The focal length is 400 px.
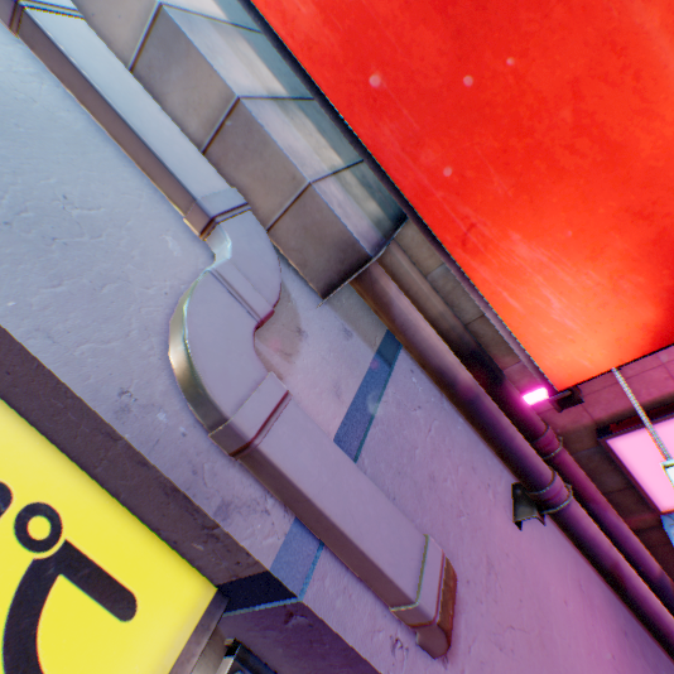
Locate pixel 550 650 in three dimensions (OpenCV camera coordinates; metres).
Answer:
(1.23, 1.81, 2.26)

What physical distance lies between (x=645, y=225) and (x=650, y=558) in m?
2.94

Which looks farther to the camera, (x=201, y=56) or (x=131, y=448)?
(x=201, y=56)

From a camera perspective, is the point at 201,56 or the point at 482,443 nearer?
the point at 201,56

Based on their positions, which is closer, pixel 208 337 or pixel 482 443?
pixel 208 337

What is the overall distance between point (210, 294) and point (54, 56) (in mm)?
1224

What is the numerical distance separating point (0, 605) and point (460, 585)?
1.88 meters

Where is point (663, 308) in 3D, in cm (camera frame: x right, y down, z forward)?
(161, -13, 203)

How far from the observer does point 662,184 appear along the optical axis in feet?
5.94

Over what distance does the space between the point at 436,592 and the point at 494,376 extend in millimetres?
1687

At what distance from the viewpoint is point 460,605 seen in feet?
6.29

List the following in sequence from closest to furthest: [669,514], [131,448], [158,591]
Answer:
[131,448] → [158,591] → [669,514]

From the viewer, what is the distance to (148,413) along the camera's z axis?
1330 millimetres

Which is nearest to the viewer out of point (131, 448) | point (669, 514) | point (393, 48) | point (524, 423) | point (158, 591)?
point (131, 448)

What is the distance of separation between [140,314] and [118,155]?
859 mm

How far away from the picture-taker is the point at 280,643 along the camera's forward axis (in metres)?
1.59

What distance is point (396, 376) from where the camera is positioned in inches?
103

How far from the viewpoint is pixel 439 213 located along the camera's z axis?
7.08ft

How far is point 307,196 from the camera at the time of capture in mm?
2076

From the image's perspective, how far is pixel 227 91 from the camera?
6.45 feet

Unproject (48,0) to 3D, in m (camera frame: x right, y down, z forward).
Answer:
(-1.23, -1.43, 1.78)

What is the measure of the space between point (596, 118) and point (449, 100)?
0.62 metres

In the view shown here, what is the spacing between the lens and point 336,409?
2021mm
